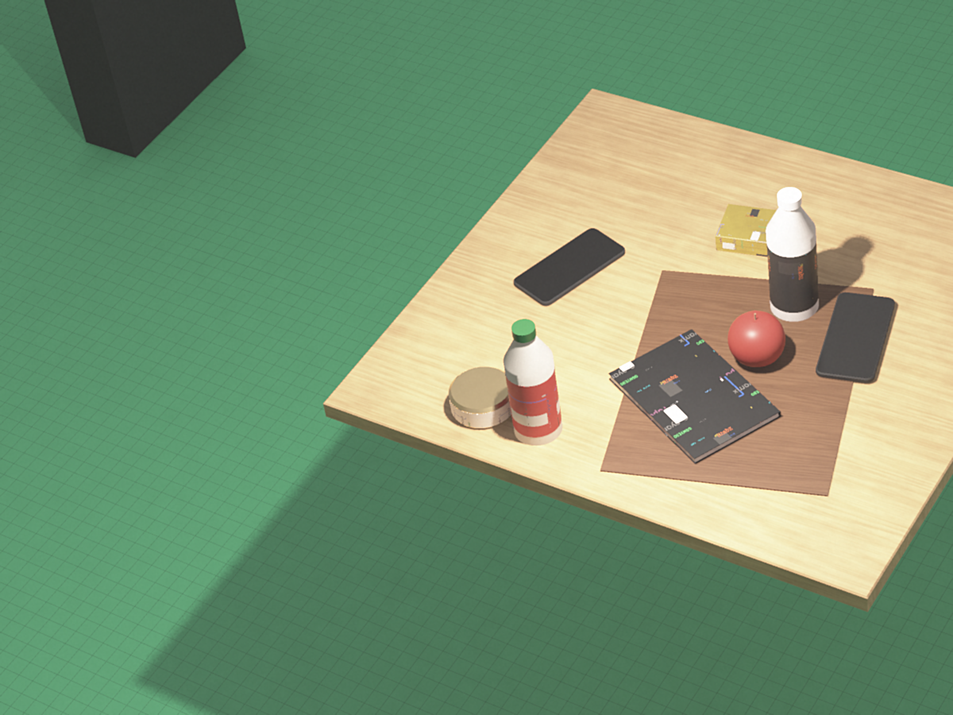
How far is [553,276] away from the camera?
11.006ft

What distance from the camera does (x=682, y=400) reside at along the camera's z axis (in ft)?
10.333

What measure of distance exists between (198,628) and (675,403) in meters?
1.163

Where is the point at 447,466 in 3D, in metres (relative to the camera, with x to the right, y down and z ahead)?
(-0.049, 0.184, 4.189)

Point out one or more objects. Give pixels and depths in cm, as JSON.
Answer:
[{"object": "book", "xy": [694, 396], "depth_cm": 315.2}]

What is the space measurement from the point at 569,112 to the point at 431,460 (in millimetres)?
943

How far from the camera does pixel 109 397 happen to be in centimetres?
441.3

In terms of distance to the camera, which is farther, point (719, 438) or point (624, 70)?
point (624, 70)

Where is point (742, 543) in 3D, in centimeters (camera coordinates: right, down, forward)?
(31.9, 22.2, 298.2)

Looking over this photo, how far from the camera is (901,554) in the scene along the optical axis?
296.7 cm

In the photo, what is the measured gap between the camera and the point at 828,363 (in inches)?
124.71

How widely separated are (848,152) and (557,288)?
1.465 meters

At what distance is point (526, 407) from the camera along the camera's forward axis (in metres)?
3.096

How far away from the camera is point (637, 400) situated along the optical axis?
3.159 meters

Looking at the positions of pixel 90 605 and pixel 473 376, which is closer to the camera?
pixel 473 376

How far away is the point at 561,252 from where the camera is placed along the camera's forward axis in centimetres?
338.8

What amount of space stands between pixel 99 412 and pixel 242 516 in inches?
15.44

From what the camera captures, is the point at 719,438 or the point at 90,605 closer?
the point at 719,438
